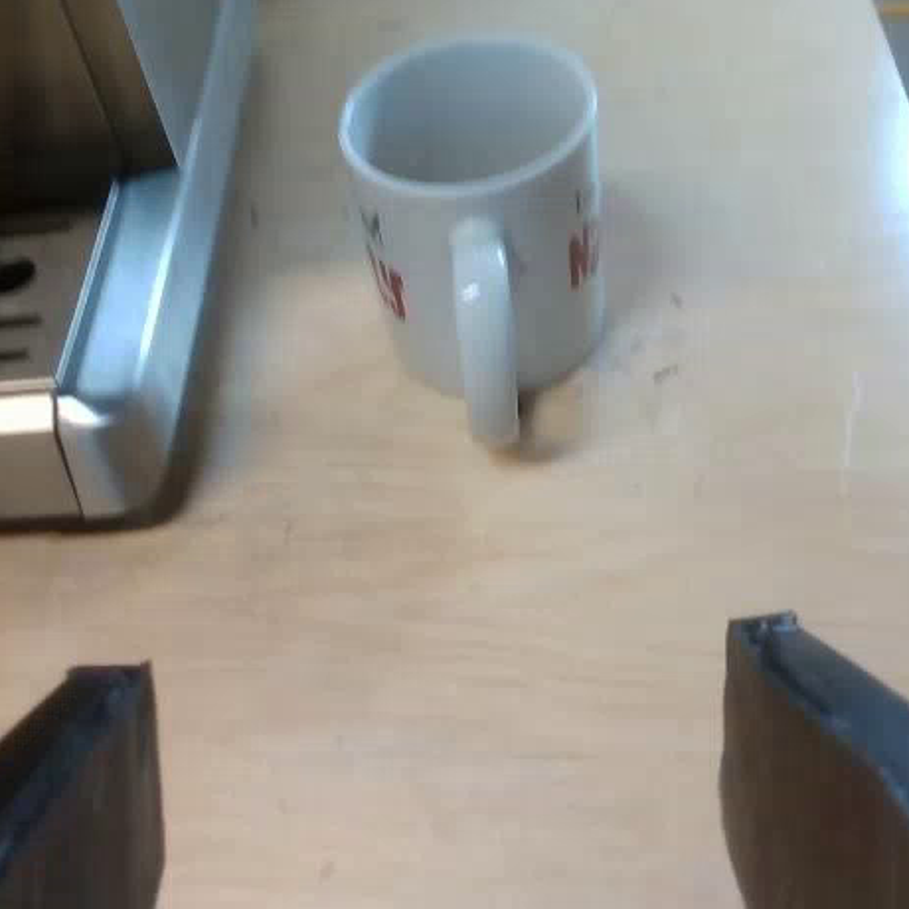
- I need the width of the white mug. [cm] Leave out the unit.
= 7.5
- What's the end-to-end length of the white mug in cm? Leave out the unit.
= 13.6
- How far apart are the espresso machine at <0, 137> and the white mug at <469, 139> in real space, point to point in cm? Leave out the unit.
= 17.3
